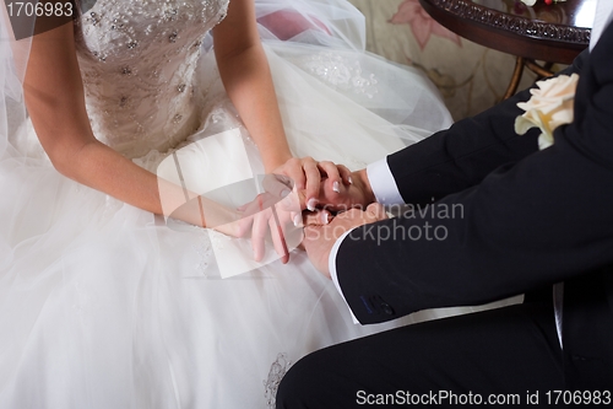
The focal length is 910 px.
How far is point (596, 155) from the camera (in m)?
0.92
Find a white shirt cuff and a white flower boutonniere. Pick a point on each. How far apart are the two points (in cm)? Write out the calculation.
White shirt cuff: at (334, 270), depth: about 111.2 cm
White flower boutonniere: at (548, 107), depth: about 97.5 cm
Gap in the image plane: about 29.3 cm
Depth gap = 111.2 - 97.5 = 13.7 cm
Distance = sqrt(gap in the image plane^2 + depth gap^2) = sqrt(29.3^2 + 13.7^2) = 32.3 cm
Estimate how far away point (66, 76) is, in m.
1.20
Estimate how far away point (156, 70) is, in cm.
132.6
